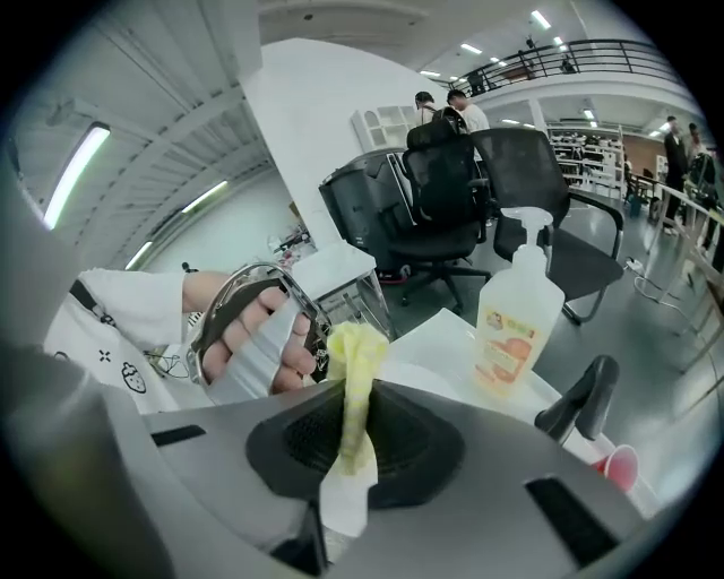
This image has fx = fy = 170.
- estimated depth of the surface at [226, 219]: 304 cm
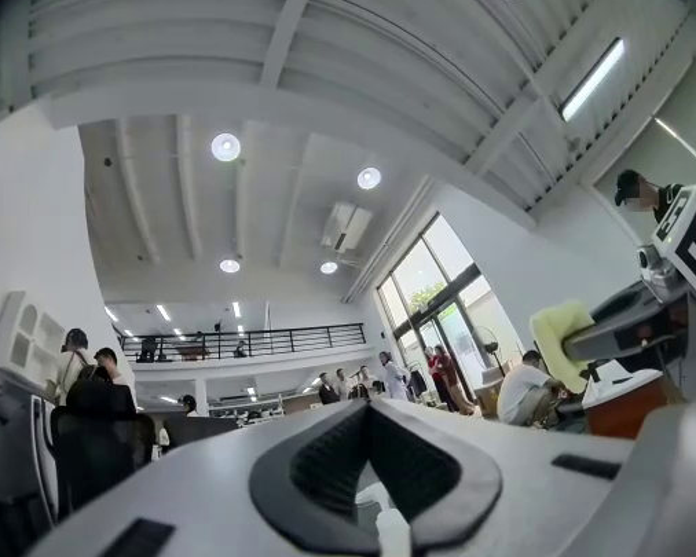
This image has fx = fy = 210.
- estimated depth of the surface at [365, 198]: 532 cm
